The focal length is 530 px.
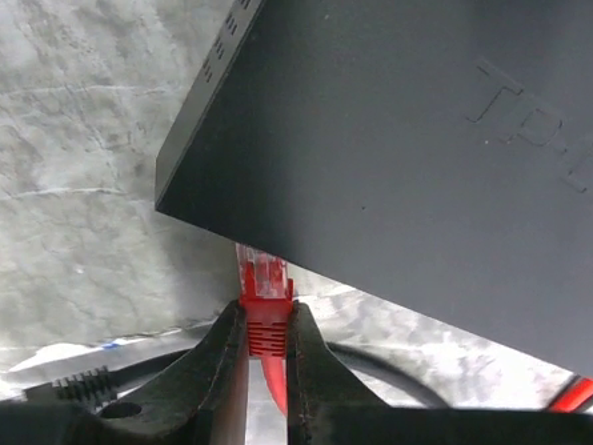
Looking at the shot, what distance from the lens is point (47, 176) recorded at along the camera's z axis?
0.119m

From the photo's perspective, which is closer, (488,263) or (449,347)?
(488,263)

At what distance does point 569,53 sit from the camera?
10.0 centimetres

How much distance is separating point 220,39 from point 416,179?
0.048 meters

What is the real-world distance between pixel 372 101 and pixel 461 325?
6.9 centimetres

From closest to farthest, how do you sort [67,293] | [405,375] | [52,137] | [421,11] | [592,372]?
1. [421,11]
2. [52,137]
3. [67,293]
4. [592,372]
5. [405,375]

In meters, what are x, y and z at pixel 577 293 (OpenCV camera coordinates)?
(0.075, 0.019, 0.139)

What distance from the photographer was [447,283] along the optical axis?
127mm

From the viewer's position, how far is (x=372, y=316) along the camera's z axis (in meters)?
0.164

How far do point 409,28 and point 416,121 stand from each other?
1.7 cm

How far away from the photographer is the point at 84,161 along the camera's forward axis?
120 mm

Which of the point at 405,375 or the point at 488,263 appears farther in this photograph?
the point at 405,375

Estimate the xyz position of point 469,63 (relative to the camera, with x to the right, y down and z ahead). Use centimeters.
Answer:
(3.2, -2.9, 9.7)

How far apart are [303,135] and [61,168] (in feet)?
0.191

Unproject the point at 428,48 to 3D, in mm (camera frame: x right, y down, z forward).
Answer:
(23, -31, 94)

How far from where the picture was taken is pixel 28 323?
0.140 m

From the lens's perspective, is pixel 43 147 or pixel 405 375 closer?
pixel 43 147

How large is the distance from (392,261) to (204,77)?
5.7 cm

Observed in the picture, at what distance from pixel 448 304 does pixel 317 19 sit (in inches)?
3.02

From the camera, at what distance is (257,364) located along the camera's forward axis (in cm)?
10.9

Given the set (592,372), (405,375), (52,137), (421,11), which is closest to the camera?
(421,11)

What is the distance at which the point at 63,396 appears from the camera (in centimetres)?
14.5

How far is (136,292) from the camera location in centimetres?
14.1
